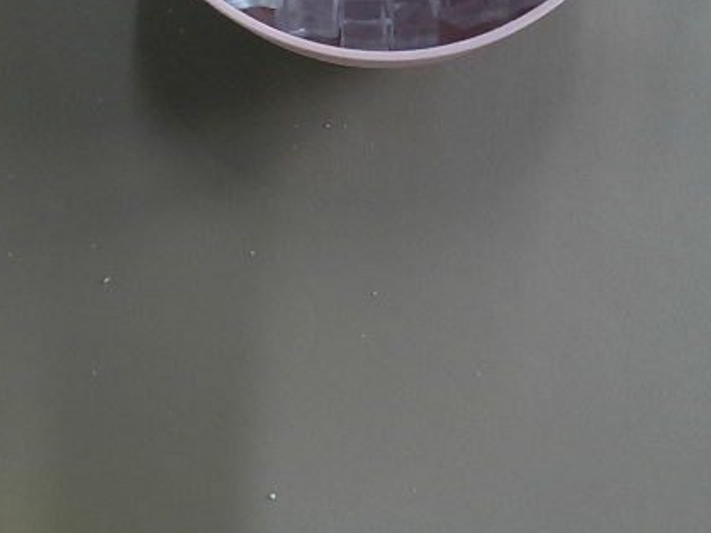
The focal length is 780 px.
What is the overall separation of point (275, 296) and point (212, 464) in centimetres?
8.2

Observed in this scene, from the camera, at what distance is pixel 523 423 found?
0.362 meters

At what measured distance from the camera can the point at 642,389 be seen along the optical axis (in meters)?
0.363

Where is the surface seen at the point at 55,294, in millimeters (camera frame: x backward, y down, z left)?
(-363, 13, 138)

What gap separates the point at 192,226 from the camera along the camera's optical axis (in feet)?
1.193

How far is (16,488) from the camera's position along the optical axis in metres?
0.362

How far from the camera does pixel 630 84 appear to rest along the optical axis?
36.4cm

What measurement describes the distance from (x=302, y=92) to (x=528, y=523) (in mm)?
225

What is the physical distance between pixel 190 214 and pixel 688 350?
23.9 cm

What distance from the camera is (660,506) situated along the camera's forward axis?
362 mm

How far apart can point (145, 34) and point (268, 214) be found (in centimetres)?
10.1

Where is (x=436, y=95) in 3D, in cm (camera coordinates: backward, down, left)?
(-36.4, -7.9, -3.8)

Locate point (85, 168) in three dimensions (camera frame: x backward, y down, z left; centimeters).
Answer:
(-36.4, -4.5, 12.5)

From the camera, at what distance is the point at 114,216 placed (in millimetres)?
364

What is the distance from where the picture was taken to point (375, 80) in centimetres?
36.4

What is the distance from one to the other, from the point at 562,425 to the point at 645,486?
48 millimetres

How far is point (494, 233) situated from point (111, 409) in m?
0.195

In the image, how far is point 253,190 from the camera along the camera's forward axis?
36.4cm
